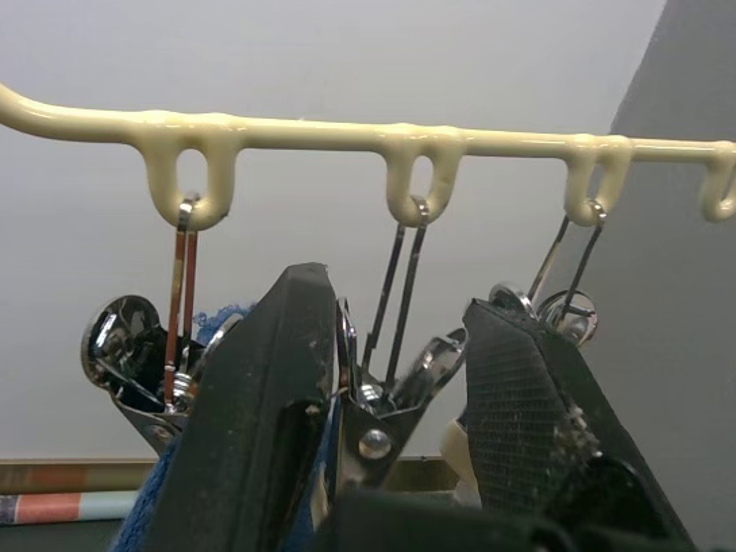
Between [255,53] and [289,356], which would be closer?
[289,356]

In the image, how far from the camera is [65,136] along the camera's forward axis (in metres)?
0.105

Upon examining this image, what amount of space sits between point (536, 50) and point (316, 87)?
24.9cm

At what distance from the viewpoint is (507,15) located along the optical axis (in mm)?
558

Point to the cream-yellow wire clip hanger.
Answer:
[331, 132]

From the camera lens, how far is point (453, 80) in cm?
57.8

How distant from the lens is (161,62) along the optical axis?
0.493 m

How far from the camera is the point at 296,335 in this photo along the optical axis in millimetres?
75

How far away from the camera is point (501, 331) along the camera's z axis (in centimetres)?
9.3

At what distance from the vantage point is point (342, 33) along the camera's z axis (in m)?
0.524

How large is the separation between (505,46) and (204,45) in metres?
0.314

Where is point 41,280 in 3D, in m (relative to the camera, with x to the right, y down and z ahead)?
(-0.347, 0.004, 0.557)

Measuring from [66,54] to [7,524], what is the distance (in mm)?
612

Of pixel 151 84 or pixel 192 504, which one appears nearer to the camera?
pixel 192 504

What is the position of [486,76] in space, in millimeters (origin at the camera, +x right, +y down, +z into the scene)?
(130, -219, 586)

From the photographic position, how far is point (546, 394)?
7.3cm

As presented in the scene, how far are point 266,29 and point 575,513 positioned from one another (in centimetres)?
52.6

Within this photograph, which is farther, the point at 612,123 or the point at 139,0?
the point at 612,123
